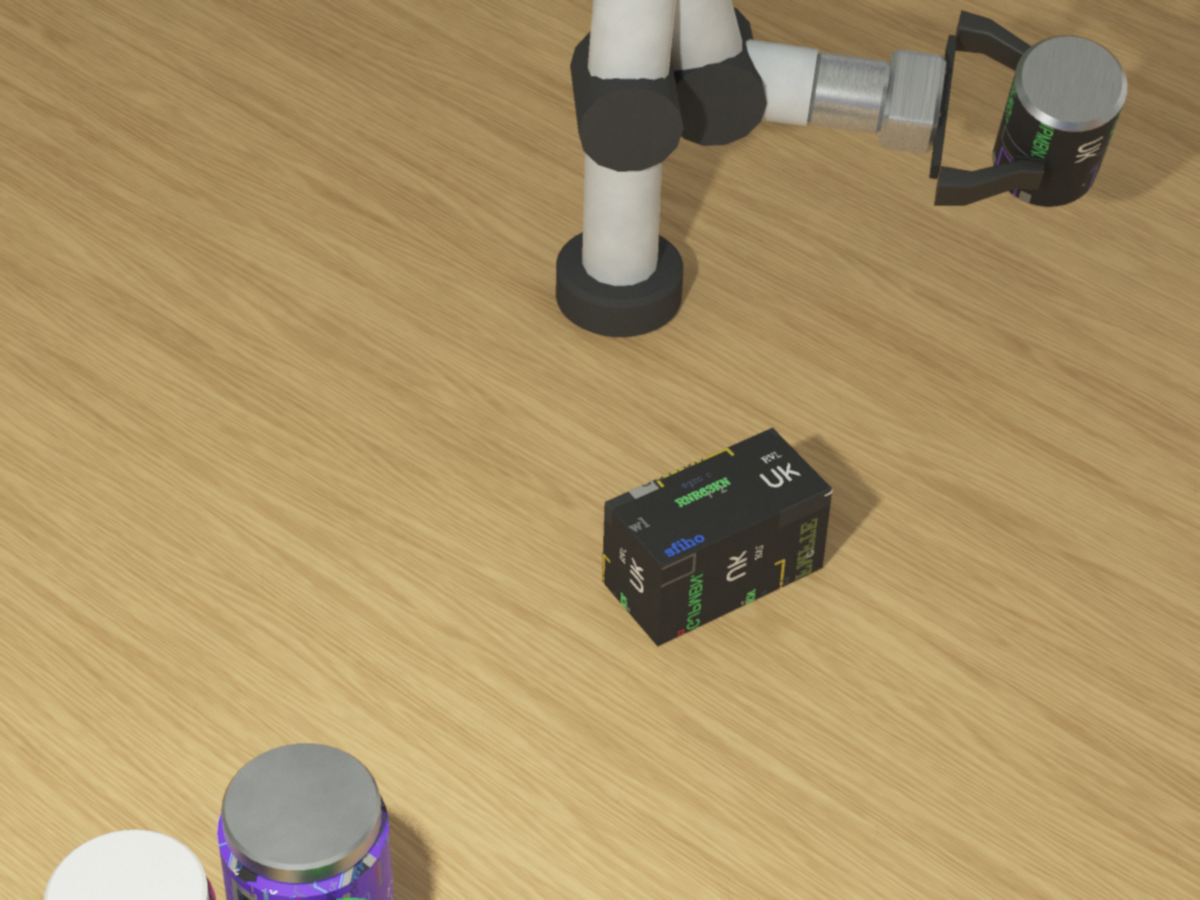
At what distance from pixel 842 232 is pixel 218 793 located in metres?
0.656

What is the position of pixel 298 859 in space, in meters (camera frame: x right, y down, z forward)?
(-0.152, 0.206, 1.253)

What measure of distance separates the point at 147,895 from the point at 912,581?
1.863 feet

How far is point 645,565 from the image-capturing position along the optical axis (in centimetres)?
150.4

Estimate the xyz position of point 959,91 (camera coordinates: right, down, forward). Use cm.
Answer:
(28.2, -28.1, 195.2)

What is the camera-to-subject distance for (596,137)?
5.309ft

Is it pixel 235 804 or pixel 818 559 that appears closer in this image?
pixel 235 804

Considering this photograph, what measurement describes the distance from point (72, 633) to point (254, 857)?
33.1 centimetres

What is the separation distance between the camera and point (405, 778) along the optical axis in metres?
1.459

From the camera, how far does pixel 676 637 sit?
5.054 ft

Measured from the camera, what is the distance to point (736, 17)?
170.1 centimetres

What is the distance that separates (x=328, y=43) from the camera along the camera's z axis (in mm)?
1979

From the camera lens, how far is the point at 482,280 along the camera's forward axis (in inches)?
70.02

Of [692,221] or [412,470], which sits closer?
[412,470]

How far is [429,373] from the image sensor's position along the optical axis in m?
1.708

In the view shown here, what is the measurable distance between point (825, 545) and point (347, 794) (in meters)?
0.413

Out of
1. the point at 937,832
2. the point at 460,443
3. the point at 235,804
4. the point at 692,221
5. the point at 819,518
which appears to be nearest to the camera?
the point at 235,804

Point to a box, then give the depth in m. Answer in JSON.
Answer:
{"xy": [715, 535], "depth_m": 1.503}
